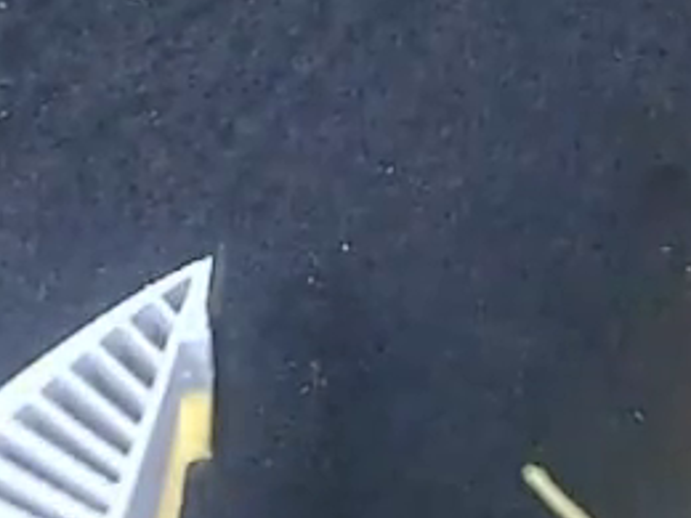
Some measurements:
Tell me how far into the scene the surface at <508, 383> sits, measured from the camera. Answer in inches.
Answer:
7 inches
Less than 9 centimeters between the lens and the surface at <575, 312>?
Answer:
no
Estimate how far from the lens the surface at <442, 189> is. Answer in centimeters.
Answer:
17 centimeters
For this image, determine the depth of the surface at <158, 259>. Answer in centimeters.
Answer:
16 centimeters
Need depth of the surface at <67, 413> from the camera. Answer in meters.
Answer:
0.11 meters
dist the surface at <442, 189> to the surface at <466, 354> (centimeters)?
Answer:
2 centimeters
